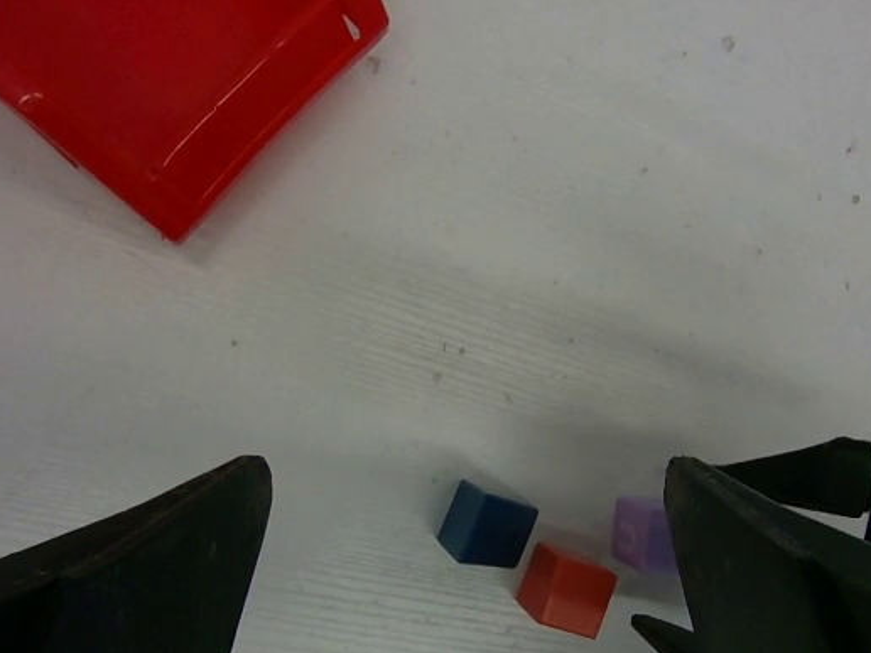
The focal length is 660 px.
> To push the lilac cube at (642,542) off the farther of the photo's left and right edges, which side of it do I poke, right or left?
Right
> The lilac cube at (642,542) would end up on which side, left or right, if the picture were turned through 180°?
Left
